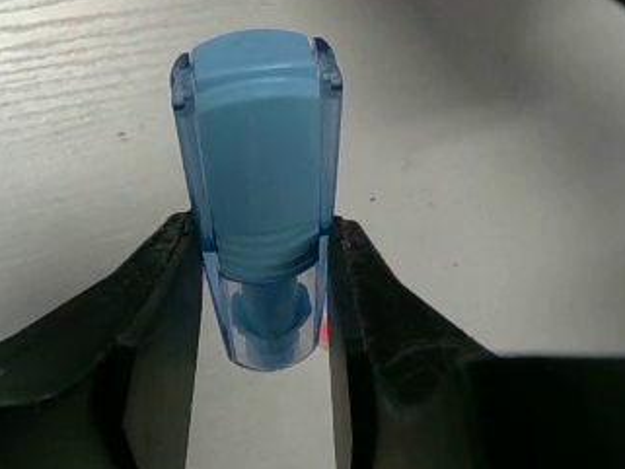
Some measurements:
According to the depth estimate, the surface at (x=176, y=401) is 12 cm from the camera.
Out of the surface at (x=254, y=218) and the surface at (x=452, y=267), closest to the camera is the surface at (x=254, y=218).
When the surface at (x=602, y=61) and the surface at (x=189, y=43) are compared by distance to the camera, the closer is the surface at (x=189, y=43).
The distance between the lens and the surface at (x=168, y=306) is 11 cm.
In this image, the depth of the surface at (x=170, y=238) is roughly 13 cm.
